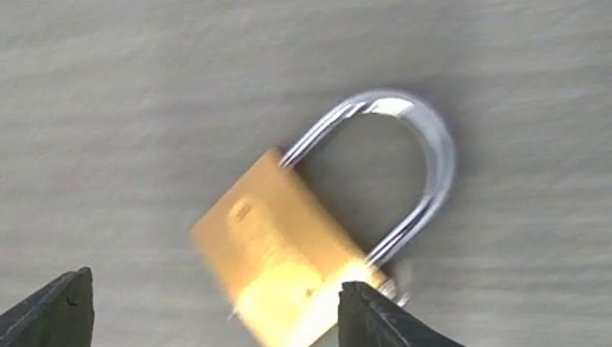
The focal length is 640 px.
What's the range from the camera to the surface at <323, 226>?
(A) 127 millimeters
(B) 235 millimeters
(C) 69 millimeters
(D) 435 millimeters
B
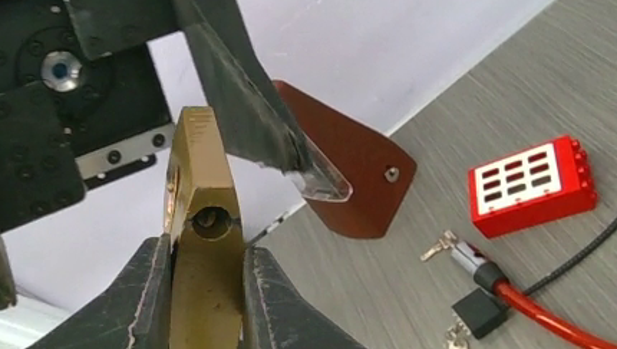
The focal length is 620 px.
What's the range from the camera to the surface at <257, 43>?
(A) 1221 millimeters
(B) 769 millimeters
B
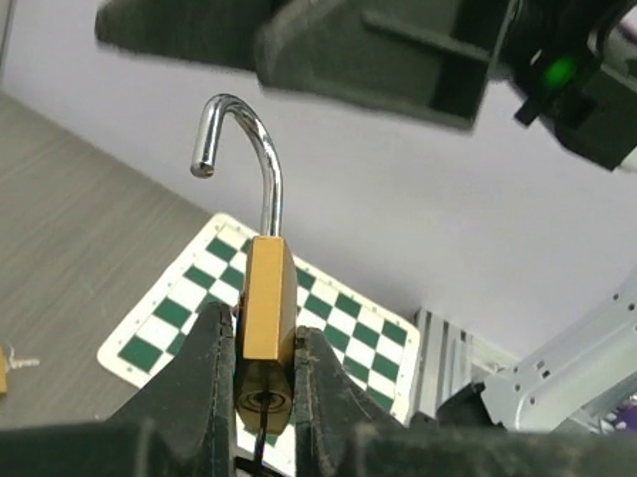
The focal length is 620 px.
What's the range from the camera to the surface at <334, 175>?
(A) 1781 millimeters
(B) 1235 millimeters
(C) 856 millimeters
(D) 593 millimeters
C
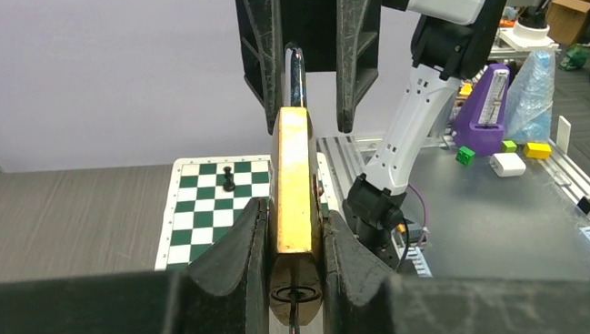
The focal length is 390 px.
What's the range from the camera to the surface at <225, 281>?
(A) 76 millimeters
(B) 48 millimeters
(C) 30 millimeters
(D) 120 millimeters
A
